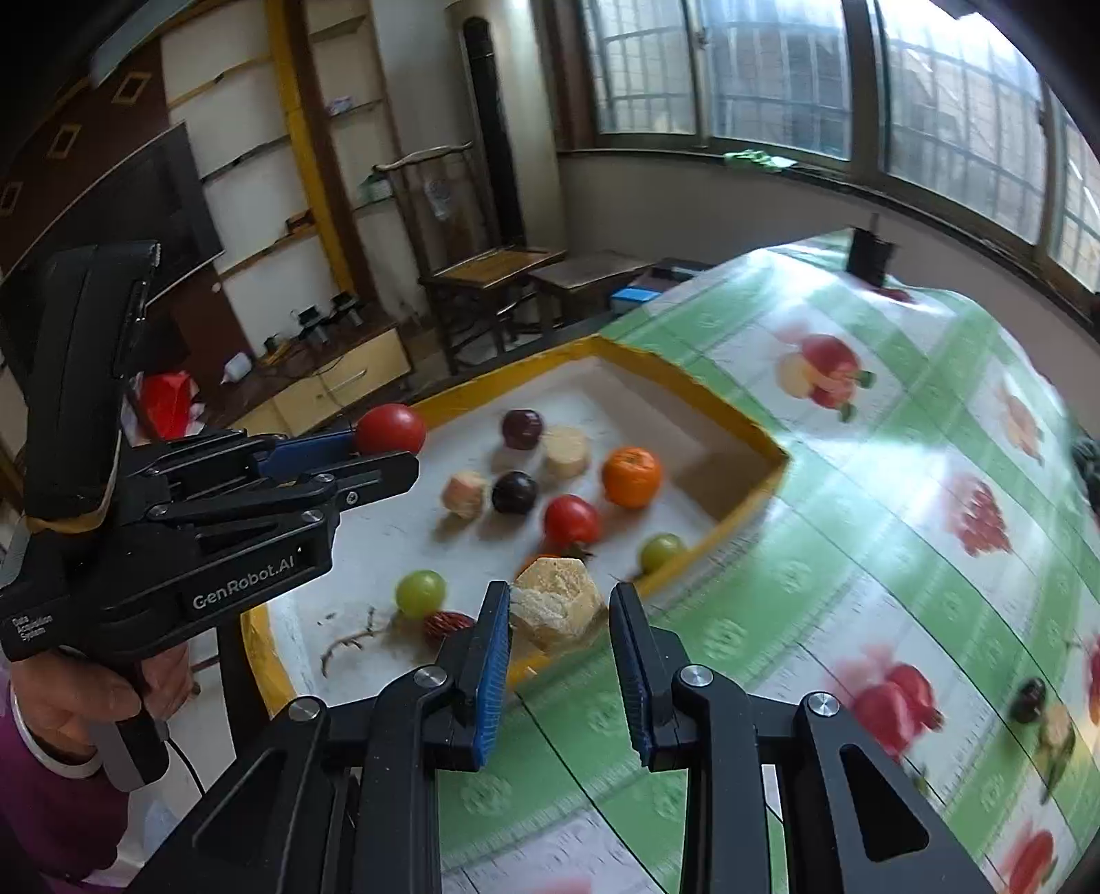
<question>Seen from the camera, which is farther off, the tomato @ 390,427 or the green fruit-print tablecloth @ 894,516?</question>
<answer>The green fruit-print tablecloth.</answer>
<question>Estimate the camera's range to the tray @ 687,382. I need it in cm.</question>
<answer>25.7cm.</answer>
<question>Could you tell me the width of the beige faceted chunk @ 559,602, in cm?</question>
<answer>2.5cm.</answer>
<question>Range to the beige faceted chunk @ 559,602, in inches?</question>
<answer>4.4in.</answer>
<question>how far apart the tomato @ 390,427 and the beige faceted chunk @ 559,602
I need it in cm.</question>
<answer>11.0cm.</answer>
